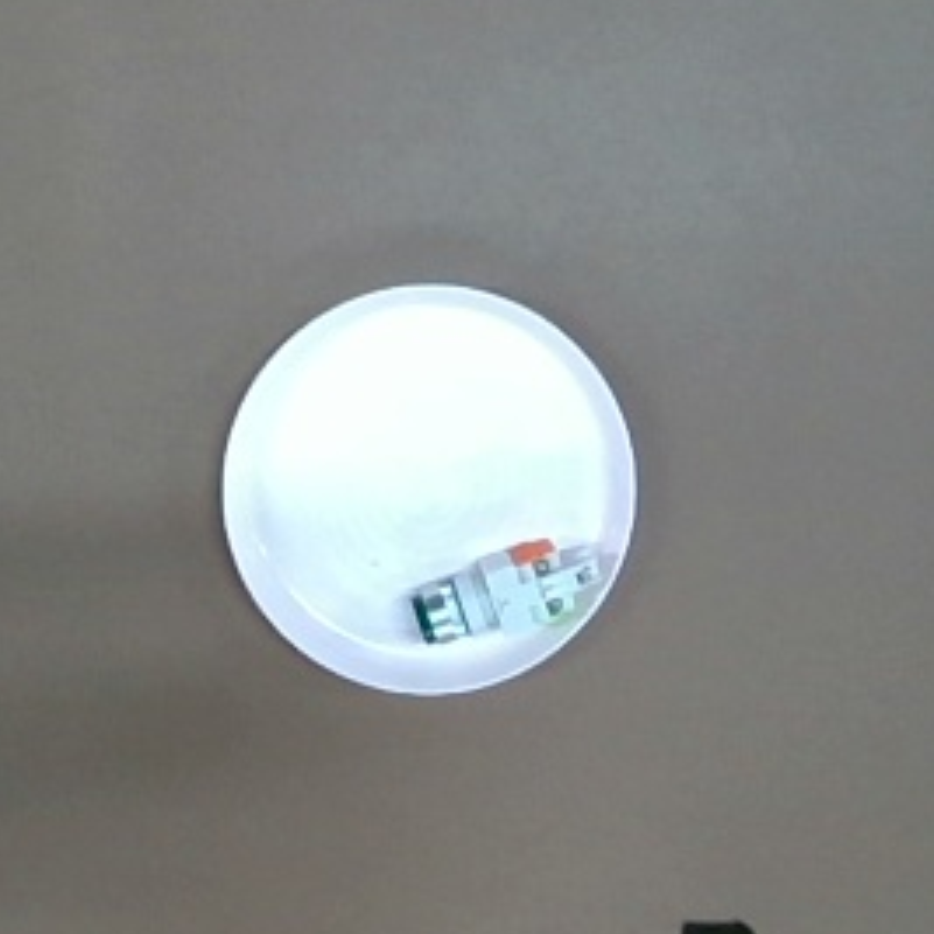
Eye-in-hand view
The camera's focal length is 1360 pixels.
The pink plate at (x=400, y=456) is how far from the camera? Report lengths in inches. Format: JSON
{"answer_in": 24.3}
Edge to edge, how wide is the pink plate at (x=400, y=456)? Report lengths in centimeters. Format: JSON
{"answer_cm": 18.6}
